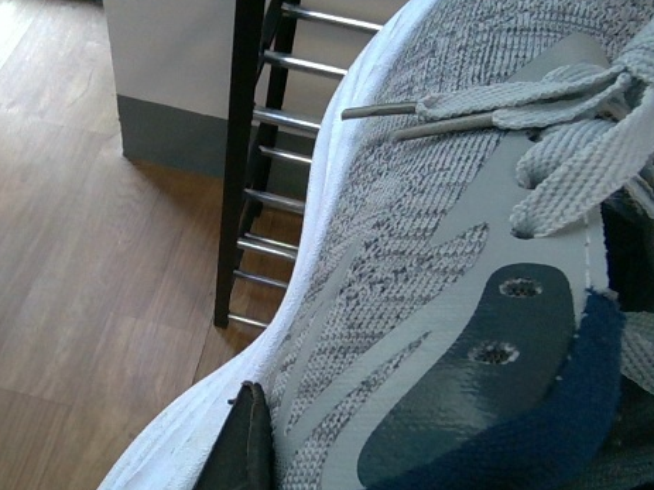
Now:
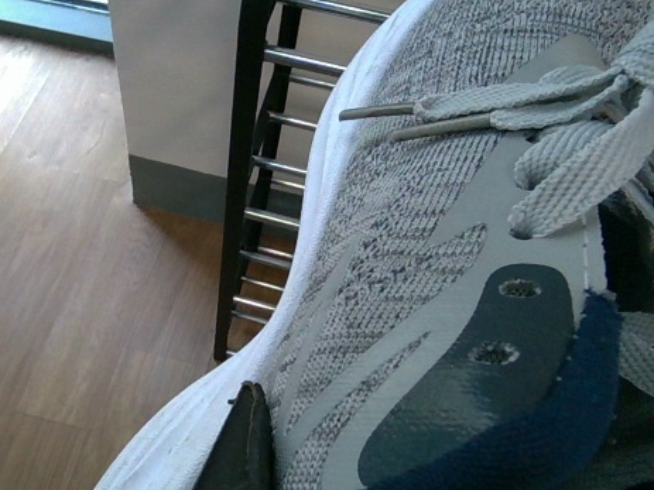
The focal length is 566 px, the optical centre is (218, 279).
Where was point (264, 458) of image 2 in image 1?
on the gripper
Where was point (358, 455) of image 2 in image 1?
on the gripper
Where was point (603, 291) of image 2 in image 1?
on the gripper
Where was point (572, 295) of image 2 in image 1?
on the gripper
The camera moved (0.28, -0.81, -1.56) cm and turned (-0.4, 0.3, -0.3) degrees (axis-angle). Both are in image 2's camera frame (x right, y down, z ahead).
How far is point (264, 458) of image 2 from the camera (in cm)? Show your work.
Match in image 1: it moves with the camera, so can't triangulate
Depth ~ 7.7 cm
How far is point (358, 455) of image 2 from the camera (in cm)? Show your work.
Match in image 1: it moves with the camera, so can't triangulate
Depth ~ 6.6 cm
